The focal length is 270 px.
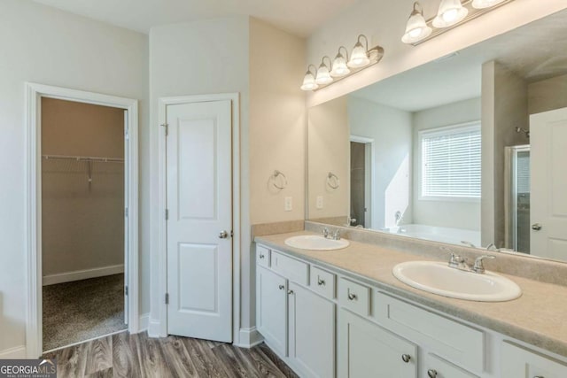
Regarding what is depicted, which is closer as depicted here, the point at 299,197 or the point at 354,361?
the point at 354,361

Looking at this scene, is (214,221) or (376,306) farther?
(214,221)

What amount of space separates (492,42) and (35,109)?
3.04m

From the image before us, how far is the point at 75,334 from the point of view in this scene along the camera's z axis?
2404mm

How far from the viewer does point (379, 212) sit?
2.06m

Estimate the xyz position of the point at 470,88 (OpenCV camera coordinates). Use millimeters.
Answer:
(1063, -573, 1542)

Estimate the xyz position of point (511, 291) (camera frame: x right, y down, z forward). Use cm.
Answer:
(90, 41, 107)

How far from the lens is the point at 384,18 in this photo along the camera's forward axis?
190 centimetres

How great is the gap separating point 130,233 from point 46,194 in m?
1.97

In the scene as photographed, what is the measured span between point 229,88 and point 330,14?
3.36 feet

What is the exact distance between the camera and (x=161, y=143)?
2.38 metres

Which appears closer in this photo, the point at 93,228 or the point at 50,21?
the point at 50,21

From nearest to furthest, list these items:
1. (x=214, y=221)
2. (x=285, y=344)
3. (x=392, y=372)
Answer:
1. (x=392, y=372)
2. (x=285, y=344)
3. (x=214, y=221)

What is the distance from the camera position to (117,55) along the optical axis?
7.96ft

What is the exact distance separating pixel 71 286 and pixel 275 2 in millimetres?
4045

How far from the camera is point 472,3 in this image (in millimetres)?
1411

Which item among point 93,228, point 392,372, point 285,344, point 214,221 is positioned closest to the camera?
point 392,372

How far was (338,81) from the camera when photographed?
2.30 meters

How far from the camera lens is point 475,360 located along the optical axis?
37.5 inches

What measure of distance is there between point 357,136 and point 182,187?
1.56 meters

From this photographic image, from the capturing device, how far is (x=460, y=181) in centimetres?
162

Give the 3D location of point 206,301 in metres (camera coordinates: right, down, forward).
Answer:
(-0.66, 0.96, 2.32)

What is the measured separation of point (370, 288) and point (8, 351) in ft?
8.50
